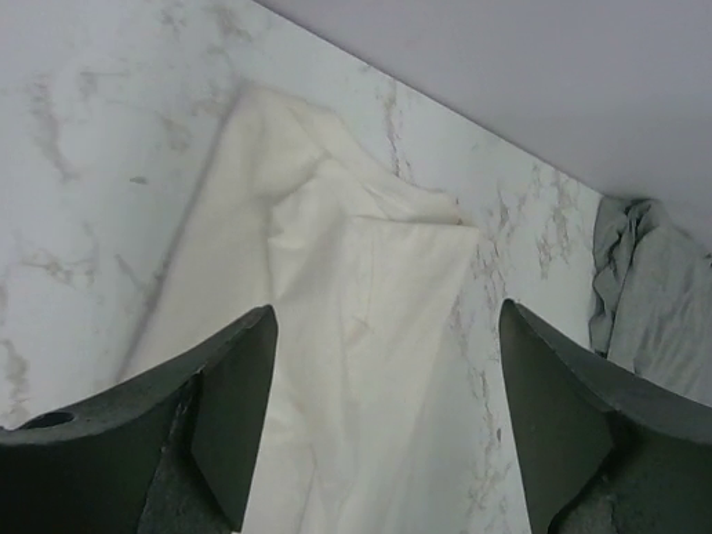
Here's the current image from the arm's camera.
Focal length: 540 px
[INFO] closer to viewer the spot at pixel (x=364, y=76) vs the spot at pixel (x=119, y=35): The spot at pixel (x=119, y=35)
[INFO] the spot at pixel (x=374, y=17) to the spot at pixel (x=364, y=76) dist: 7 cm
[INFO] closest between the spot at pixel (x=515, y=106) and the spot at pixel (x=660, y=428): The spot at pixel (x=660, y=428)
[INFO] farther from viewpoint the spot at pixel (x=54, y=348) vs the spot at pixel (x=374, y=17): The spot at pixel (x=374, y=17)
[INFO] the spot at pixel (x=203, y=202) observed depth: 41 cm
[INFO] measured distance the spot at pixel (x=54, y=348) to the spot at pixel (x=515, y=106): 44 cm
